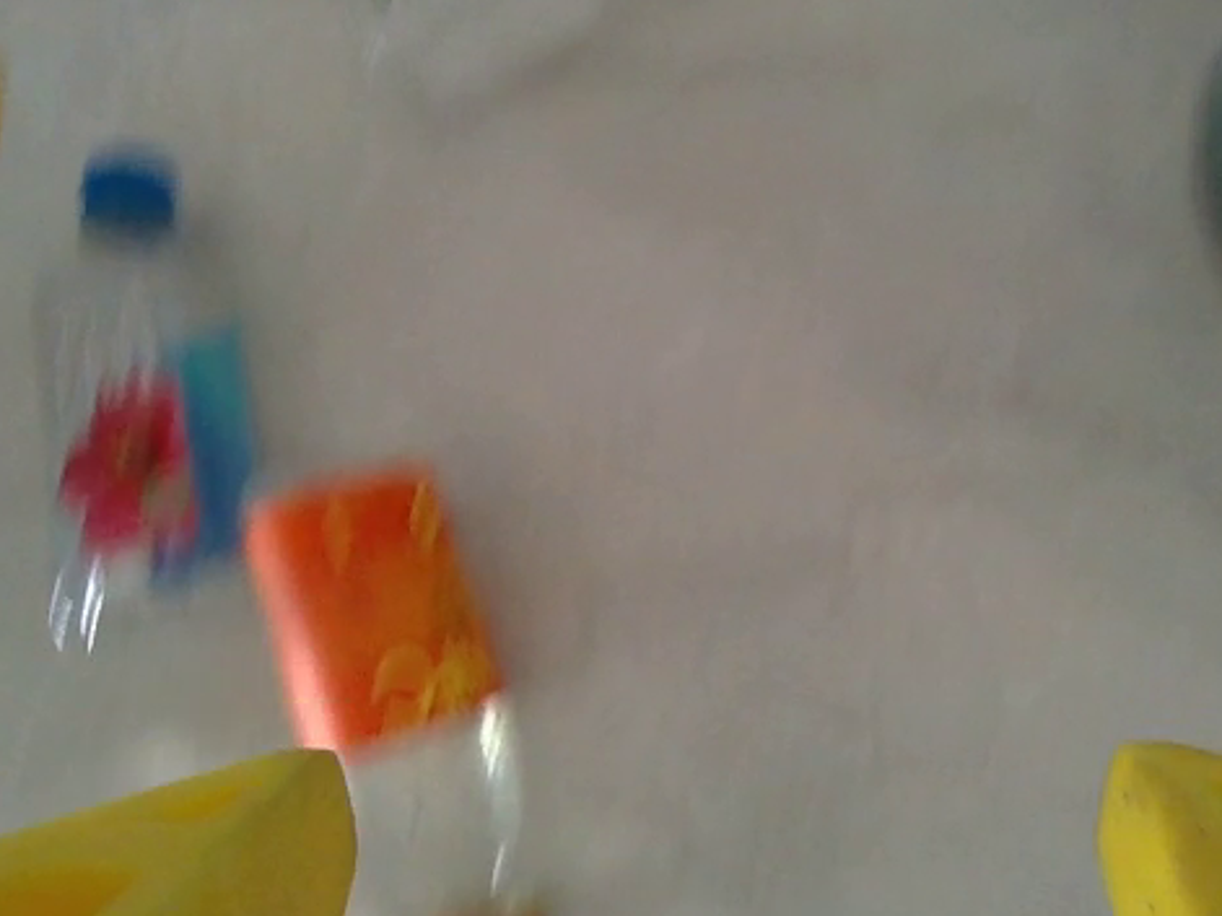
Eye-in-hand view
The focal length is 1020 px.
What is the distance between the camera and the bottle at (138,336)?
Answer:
36.0cm
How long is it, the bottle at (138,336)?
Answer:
15.5cm
